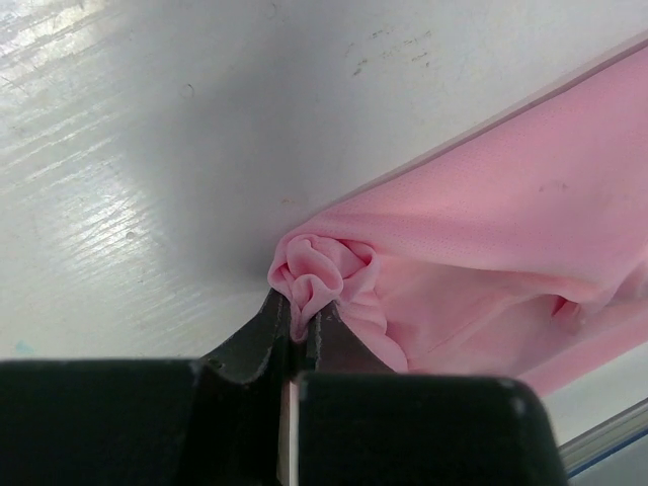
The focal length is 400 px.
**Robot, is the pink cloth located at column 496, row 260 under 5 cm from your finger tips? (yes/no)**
No.

